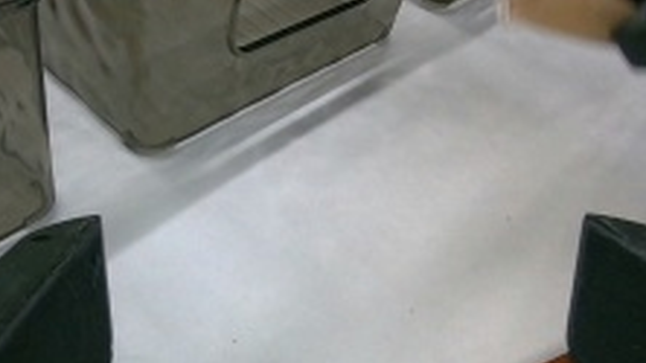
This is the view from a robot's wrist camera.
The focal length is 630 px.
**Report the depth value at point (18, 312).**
6.7 cm

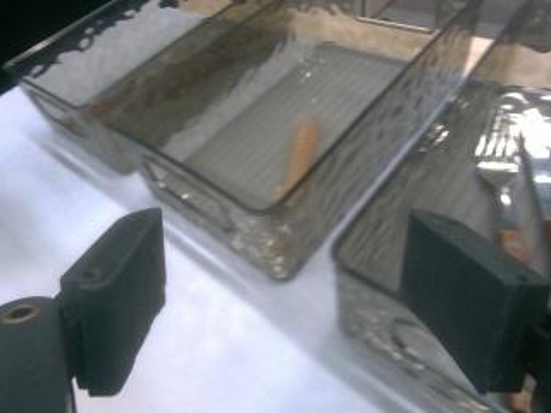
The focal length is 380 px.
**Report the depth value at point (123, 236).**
7.8 cm

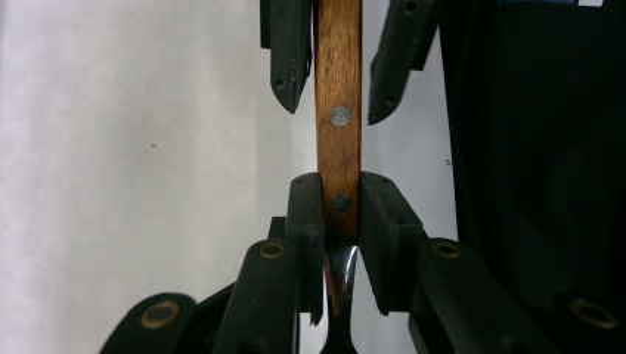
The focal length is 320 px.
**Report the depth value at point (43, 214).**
15.0 cm

